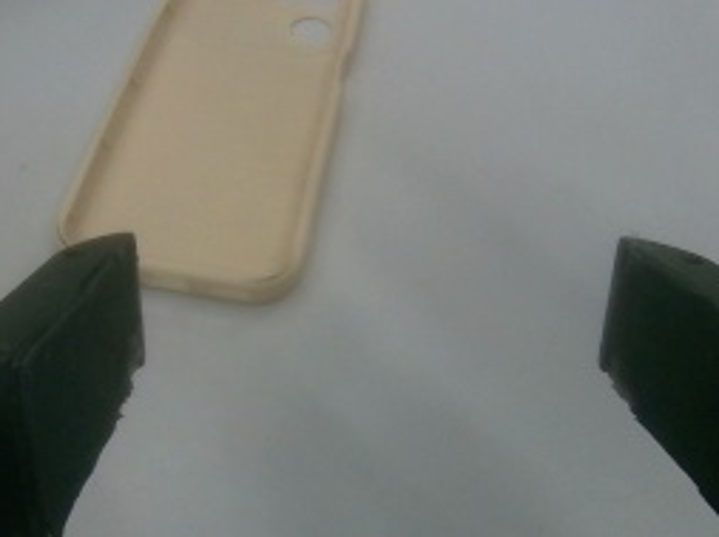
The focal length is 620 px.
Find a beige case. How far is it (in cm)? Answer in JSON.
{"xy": [203, 171], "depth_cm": 22.2}
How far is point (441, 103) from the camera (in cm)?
24.0
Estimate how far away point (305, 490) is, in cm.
16.5
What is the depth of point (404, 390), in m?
0.180
